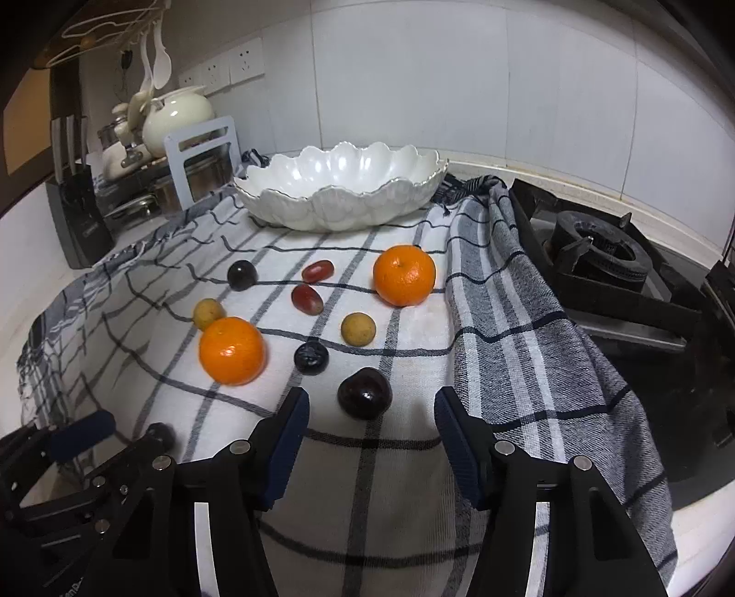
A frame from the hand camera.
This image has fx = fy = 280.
The surface at column 404, row 293 and the surface at column 219, row 399 are 5.7 inches apart.
The surface at column 319, row 459 and the surface at column 454, row 247 are 8.2 inches apart.
The surface at column 559, row 223 and the surface at column 183, row 352 are 14.0 inches apart.
The estimated depth of the surface at column 559, row 223 from the camera is 8.8 inches.
Depth-wise, of the surface at column 404, row 293 and the surface at column 219, row 399, the nearer is the surface at column 219, row 399.
The image puts the surface at column 454, row 247 at a depth of 9.8 inches.
